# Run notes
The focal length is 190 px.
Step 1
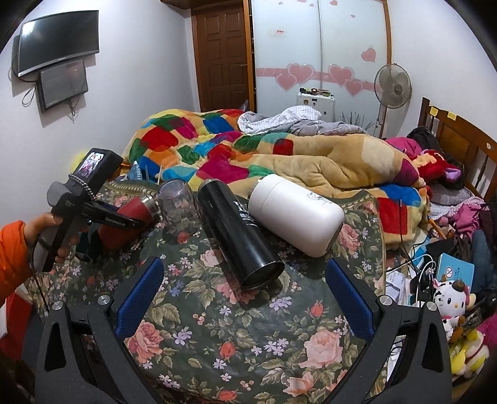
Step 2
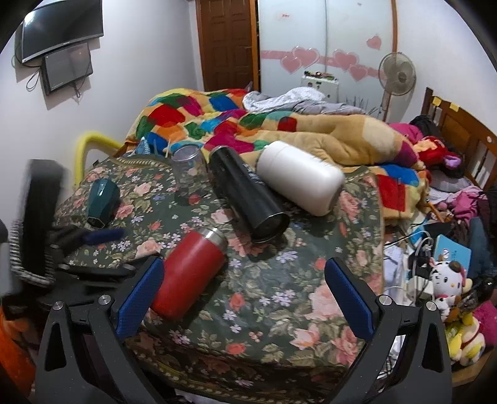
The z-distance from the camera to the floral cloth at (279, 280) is 23.6 centimetres.
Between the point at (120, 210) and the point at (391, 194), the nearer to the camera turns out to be the point at (120, 210).
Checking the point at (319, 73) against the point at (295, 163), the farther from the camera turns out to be the point at (319, 73).
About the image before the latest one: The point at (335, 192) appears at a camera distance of 51.9 centimetres.
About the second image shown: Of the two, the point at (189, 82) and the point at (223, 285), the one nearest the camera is the point at (223, 285).
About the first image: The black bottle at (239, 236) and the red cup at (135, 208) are 20.7 centimetres apart.
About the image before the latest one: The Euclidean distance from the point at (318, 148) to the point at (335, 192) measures 19.3 centimetres.
